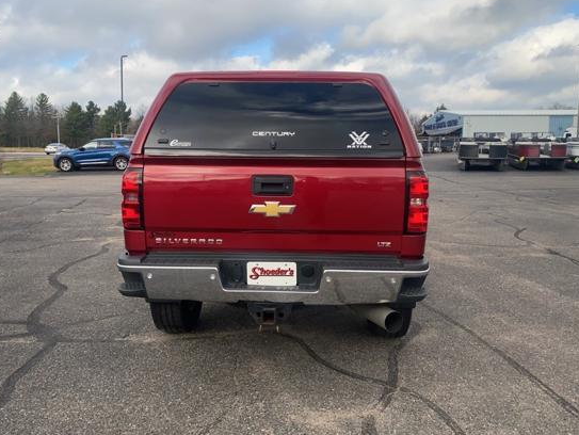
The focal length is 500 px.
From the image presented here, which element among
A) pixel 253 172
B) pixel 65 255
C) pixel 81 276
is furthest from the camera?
pixel 65 255

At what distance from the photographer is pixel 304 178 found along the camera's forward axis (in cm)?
318

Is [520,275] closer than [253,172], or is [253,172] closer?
[253,172]

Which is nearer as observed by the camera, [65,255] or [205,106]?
[205,106]

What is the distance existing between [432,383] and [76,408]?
2271mm

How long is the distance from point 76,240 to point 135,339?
4801 mm

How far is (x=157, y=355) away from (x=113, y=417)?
33.7 inches

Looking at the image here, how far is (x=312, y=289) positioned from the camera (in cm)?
321

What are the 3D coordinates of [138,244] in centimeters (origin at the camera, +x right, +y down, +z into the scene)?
(-100, 18, 333)

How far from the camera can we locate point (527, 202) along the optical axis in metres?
13.8

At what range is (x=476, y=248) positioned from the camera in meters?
7.65

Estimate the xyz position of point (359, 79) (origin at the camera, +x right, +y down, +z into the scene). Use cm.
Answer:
(50, -97, 351)

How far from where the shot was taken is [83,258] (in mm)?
7017

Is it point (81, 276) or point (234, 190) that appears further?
point (81, 276)

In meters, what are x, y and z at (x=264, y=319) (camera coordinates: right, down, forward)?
(-0.17, 0.69, 3.38)

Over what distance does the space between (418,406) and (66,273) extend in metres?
4.76

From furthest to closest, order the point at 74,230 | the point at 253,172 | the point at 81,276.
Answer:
the point at 74,230 → the point at 81,276 → the point at 253,172

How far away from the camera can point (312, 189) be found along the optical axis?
10.4 feet

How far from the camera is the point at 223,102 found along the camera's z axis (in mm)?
3442

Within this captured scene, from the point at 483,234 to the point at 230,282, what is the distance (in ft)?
22.5

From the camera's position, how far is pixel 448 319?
4567 mm

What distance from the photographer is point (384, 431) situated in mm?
2791

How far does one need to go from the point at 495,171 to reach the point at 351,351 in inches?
974
